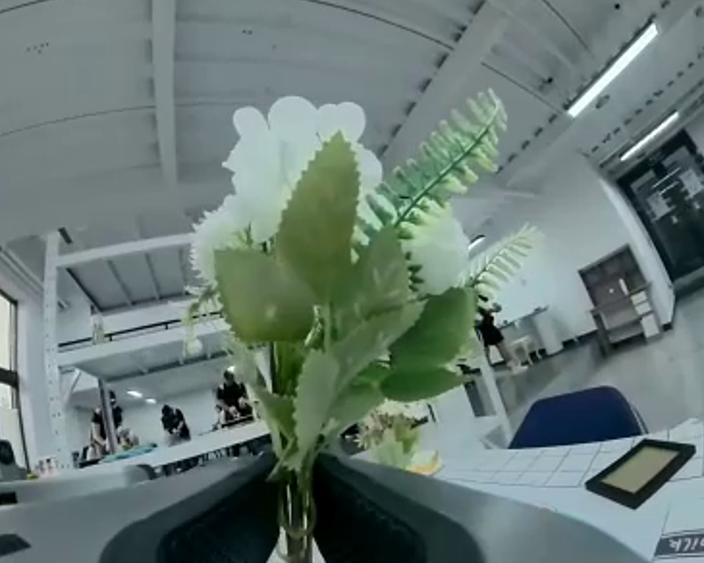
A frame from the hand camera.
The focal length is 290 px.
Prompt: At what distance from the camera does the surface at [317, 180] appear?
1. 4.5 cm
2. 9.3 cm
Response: 2. 9.3 cm

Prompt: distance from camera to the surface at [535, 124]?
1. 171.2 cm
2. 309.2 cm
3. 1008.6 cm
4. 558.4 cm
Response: 2. 309.2 cm

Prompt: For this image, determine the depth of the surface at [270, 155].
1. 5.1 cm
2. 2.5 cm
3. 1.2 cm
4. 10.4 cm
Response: 4. 10.4 cm

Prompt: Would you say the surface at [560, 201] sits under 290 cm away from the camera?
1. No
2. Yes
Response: 1. No

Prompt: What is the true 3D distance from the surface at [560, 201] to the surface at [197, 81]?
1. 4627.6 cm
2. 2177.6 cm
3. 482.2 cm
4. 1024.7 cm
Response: 3. 482.2 cm

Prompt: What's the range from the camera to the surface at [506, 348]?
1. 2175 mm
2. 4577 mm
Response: 2. 4577 mm

